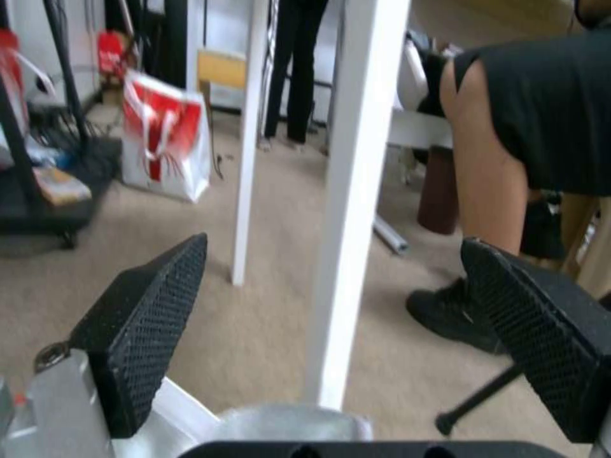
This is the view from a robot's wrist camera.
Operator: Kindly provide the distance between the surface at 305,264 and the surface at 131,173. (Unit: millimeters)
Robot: About 728 millimeters
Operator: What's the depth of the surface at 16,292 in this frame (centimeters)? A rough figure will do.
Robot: About 68 centimeters
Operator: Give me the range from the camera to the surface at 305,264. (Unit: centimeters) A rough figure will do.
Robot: About 101 centimeters
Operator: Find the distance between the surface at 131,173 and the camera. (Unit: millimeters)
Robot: About 1173 millimeters
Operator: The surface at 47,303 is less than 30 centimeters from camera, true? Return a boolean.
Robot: False
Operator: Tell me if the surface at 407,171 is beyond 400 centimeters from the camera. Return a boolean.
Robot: False
